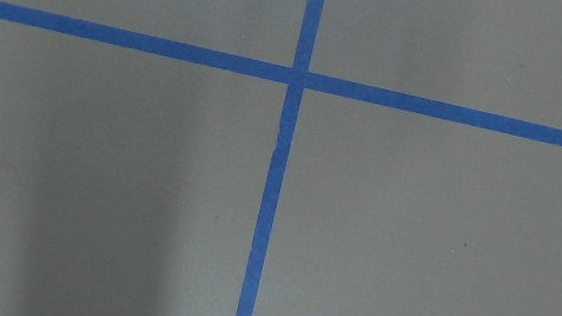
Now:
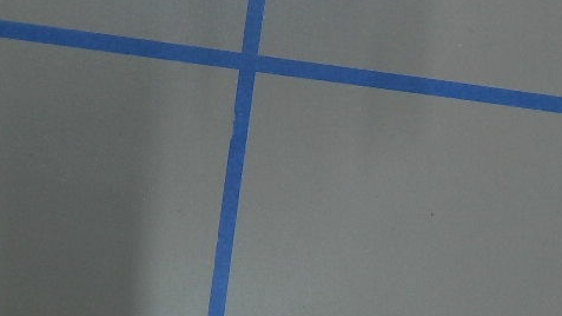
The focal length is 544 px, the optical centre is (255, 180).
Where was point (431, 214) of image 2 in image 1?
[464, 243]
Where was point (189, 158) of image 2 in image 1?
[230, 167]
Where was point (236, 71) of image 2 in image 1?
[285, 85]
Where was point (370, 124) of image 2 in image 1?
[412, 149]
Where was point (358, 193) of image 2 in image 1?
[394, 217]
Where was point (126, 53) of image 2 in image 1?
[179, 58]
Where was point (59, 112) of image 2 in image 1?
[108, 110]
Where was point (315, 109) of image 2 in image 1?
[359, 129]
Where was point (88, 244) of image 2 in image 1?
[124, 242]
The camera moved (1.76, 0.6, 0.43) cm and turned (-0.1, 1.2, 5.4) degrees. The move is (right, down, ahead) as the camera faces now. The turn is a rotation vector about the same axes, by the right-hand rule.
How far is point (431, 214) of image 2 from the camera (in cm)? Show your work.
Match in image 1: (464, 243)
Lens distortion: small
With the camera's turn undone = (464, 243) rotated by (0.1, -1.2, -5.4) degrees = (456, 222)
Shift in x = 456 − 431 = 25 px
Pixels from centre = 456 − 255 = 201 px
Depth = (focal length × move right − pixels from centre × move ahead) ÷ shift = (544 × 1.76 − 201 × 0.43) ÷ 25 = (957.44 − 86.43) ÷ 25 = 871.01 ÷ 25 = 34.8 cm
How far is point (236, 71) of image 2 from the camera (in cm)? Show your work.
Match in image 1: (285, 85)
Lens distortion: small
With the camera's turn undone = (285, 85) rotated by (0.1, -1.2, -5.4) degrees = (264, 82)
Shift in x = 264 − 236 = 28 px
Pixels from centre = 264 − 255 = 9 px
Depth = (focal length × move right − pixels from centre × move ahead) ÷ shift = (544 × 1.76 − 9 × 0.43) ÷ 28 = (957.44 − 3.87) ÷ 28 = 953.57 ÷ 28 = 34.1 cm
